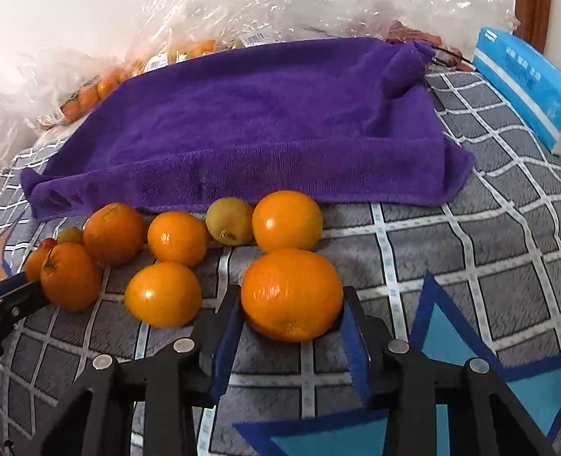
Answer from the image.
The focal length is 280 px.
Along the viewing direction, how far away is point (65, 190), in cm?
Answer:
17.3 centimetres
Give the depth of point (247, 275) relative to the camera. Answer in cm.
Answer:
10.7 centimetres
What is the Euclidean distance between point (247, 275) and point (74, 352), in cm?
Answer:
12.6 centimetres
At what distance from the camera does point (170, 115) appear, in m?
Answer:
0.261 metres
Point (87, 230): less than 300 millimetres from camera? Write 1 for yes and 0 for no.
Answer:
1
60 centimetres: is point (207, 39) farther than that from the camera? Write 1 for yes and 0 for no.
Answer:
0
